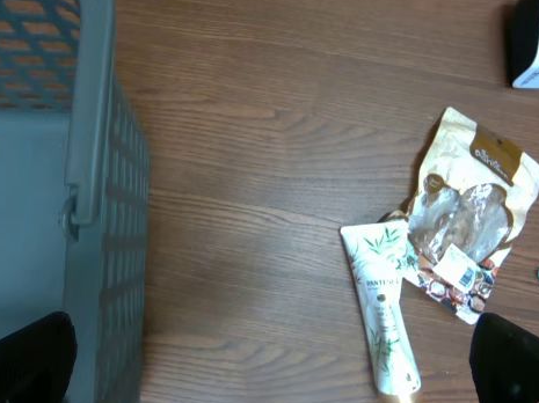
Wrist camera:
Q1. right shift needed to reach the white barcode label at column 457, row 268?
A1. Yes.

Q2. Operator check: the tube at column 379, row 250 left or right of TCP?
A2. Right.

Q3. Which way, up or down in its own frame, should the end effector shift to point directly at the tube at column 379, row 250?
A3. Down.

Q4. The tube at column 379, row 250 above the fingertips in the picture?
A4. Yes.

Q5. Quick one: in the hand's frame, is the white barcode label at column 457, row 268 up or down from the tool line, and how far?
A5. 190 mm down.

